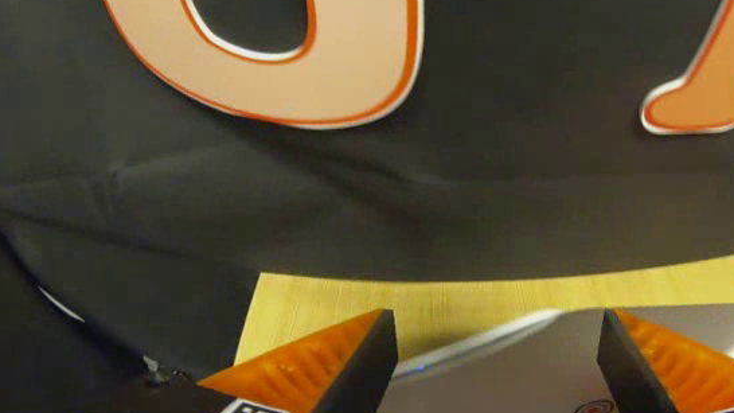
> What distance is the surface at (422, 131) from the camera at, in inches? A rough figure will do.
Looks like 13 inches.
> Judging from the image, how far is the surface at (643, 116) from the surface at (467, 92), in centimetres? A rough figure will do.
That's roughly 14 centimetres.
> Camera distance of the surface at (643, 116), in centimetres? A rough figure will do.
Close to 28 centimetres.
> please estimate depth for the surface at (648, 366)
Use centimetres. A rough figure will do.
Maybe 10 centimetres.
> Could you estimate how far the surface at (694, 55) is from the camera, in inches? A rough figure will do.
9 inches, roughly.
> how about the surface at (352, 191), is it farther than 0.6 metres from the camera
no
